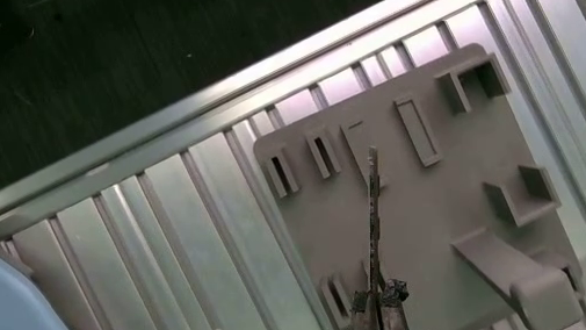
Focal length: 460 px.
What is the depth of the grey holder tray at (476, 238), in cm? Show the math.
Real size ≈ 21.4 cm
Edge pixels: (368, 89), (473, 328)
Apparent size = √((473 − 368)² + (328 − 89)²) = 261 px
Distance from the camera = focal length × real size / apparent size = 460 × 21.4 / 261 = 37.7 cm
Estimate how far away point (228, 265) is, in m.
0.376
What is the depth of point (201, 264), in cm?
37.5
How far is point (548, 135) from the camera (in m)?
0.388
